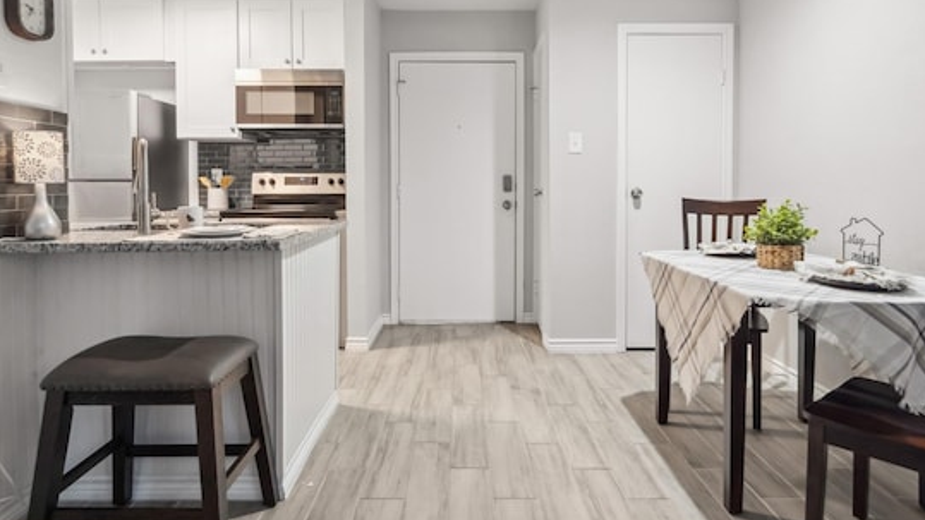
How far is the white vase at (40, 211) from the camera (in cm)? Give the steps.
Endpoints: (42, 183), (42, 240)
Real size: about 17.5 cm
Size in the image = 240 - 183 = 57 px
Focal length: about 560 px
Depth = focal length * real size / size in the image = 560 * 17.5 / 57 = 171.9 cm
